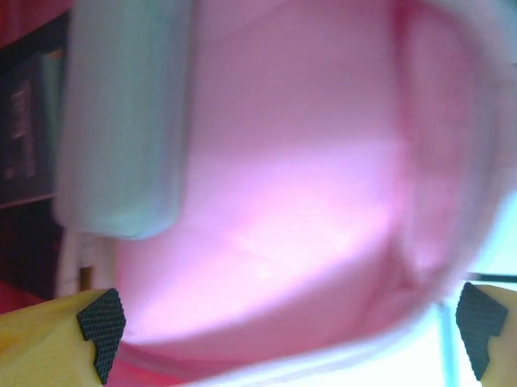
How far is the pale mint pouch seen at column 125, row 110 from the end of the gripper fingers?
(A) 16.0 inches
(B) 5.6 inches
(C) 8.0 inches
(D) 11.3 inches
B
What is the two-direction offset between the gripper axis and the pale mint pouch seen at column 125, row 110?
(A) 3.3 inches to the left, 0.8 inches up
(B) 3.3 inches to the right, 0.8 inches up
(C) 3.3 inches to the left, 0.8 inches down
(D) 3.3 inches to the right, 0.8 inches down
A
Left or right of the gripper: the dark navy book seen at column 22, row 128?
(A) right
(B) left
B
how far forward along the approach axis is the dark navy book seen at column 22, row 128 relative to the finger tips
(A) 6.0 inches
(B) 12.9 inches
A
